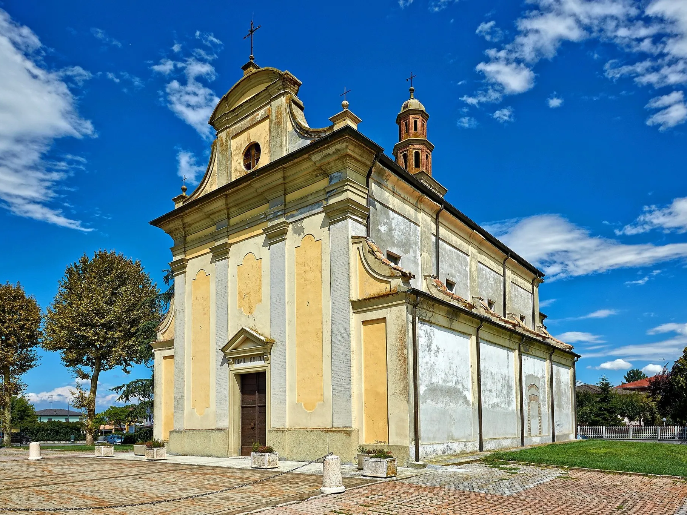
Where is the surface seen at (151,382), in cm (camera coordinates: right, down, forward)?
(-1172, 767, 3433)

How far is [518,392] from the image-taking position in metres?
21.8

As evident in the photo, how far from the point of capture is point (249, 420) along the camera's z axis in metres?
18.3

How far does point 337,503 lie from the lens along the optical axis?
371 inches

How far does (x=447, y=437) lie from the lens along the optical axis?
51.5ft

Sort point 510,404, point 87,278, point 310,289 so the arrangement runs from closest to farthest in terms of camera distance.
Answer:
point 310,289 → point 510,404 → point 87,278

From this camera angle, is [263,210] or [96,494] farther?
[263,210]

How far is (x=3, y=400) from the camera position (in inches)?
1490

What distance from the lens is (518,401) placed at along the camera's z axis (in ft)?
71.3

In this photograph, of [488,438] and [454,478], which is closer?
[454,478]

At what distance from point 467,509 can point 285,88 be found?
14525 millimetres

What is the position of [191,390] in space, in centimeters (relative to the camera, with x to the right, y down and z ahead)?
(-560, 489, 2061)

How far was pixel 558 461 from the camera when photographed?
1452cm

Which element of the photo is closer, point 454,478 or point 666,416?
point 454,478

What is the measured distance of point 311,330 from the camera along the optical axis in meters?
16.3

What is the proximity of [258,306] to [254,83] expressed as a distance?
8.10 metres

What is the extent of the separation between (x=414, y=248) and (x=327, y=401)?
21.4 ft

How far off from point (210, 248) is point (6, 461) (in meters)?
10.1

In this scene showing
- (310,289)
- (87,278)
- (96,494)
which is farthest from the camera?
(87,278)

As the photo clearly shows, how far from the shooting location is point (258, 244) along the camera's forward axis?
18702 millimetres

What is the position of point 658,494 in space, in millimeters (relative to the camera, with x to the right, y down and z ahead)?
(5936, 4473, 10283)

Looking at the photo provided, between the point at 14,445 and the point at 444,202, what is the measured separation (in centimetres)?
3617

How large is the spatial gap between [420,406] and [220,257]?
30.9 feet
